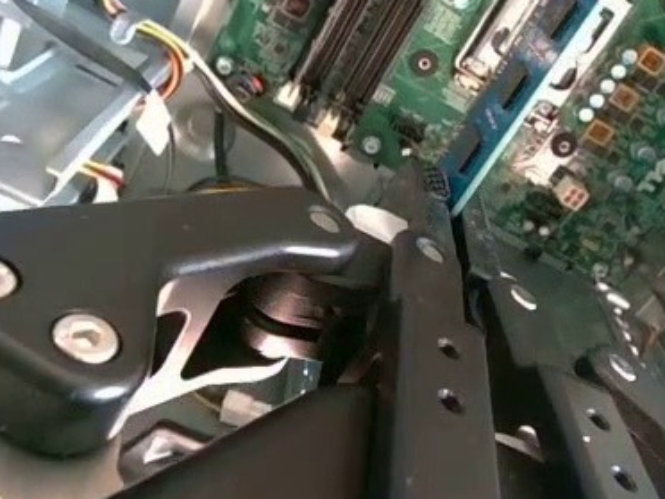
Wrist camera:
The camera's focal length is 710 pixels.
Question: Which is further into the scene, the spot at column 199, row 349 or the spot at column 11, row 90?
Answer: When the spot at column 199, row 349 and the spot at column 11, row 90 are compared by camera distance, the farther is the spot at column 11, row 90.

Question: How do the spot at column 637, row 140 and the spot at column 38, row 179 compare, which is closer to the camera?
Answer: Of the spot at column 637, row 140 and the spot at column 38, row 179, the one in front from the camera's view is the spot at column 38, row 179.

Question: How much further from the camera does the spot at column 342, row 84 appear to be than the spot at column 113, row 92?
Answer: The depth of the spot at column 342, row 84 exceeds that of the spot at column 113, row 92 by 0.060 m.

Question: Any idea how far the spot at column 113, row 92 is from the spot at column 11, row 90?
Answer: Measured point to point, the spot at column 113, row 92 and the spot at column 11, row 90 are 0.033 m apart.

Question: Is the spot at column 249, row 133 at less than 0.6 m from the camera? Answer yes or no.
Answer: Yes

